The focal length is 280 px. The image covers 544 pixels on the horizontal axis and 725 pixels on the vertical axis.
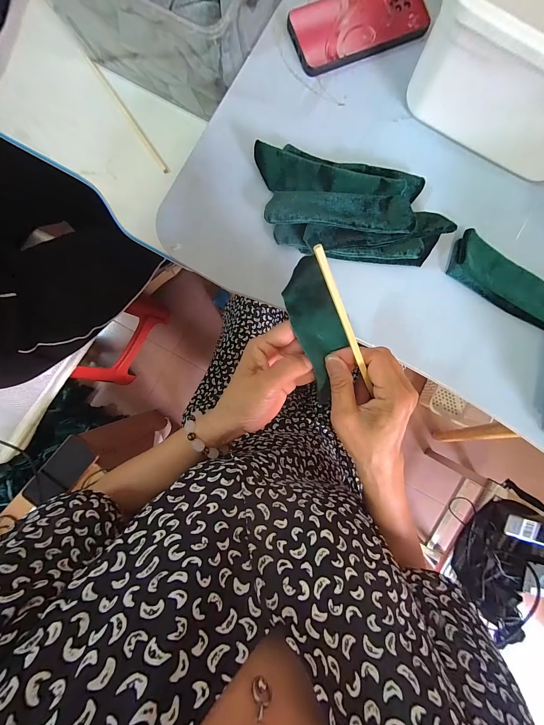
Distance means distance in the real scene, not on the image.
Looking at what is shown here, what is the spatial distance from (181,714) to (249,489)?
0.12 meters

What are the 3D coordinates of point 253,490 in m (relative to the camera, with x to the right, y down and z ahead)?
(-0.016, 0.108, 0.235)

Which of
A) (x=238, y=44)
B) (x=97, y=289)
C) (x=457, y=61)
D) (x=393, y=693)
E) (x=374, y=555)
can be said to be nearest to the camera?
(x=393, y=693)

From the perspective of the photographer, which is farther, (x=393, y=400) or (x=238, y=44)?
(x=238, y=44)

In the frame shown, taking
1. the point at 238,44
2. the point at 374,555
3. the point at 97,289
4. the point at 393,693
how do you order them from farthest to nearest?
the point at 97,289, the point at 238,44, the point at 374,555, the point at 393,693

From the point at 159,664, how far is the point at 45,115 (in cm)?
66.6

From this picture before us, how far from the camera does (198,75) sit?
0.35 metres

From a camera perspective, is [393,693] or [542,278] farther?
[542,278]

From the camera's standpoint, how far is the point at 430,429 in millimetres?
974

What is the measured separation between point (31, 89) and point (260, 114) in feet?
1.25

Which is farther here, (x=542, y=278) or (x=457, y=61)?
(x=542, y=278)

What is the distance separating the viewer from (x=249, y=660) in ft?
0.52

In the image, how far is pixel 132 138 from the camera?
1.432ft

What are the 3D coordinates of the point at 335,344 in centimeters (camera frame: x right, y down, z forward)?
(6.1, -1.7, 27.0)

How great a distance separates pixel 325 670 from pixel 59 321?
25.05 inches

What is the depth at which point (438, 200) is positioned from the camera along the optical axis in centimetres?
34.6

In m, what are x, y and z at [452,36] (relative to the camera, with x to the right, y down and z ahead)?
(0.168, -0.303, 0.258)

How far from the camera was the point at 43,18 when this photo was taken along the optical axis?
426 mm

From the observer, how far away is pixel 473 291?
1.110ft

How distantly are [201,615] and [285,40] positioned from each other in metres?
0.57

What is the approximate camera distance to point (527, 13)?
12.46 inches

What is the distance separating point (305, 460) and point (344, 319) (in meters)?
0.21

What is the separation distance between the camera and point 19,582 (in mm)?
187
